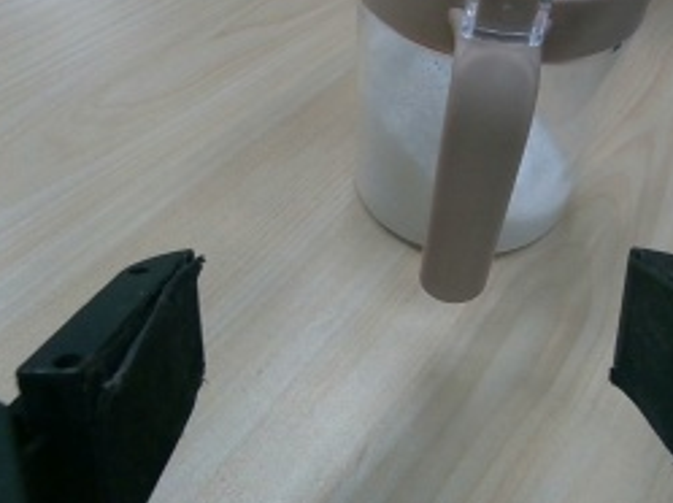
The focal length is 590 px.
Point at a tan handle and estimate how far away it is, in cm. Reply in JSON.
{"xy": [493, 85], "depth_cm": 12.0}
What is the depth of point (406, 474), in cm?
15.2
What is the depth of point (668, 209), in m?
0.22
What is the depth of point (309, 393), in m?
0.17
